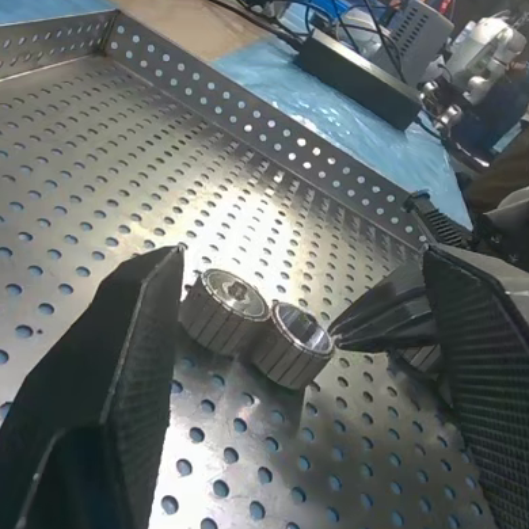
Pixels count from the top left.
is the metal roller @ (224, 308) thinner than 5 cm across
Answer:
yes
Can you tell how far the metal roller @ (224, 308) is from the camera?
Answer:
~223 mm
